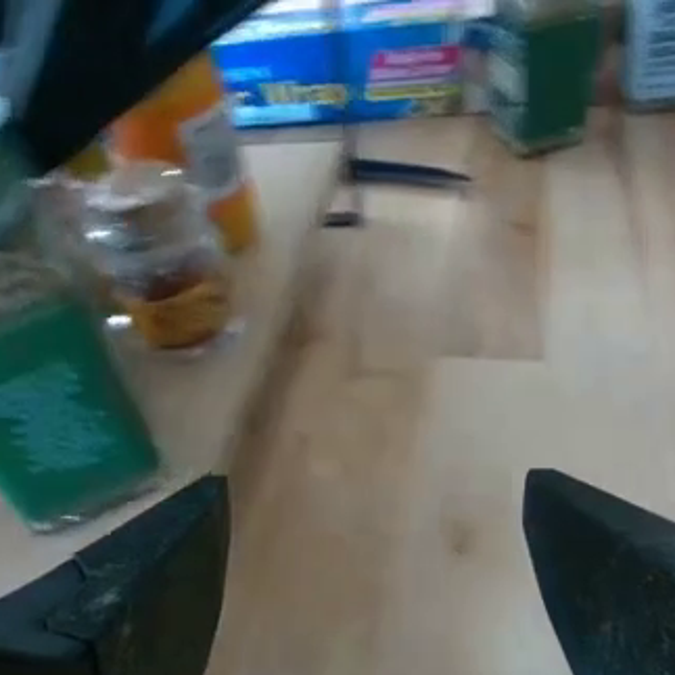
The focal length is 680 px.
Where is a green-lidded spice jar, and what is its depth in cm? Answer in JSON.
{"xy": [546, 40], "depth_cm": 34.0}
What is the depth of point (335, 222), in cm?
36.6
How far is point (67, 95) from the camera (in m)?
0.151
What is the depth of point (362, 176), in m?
0.397
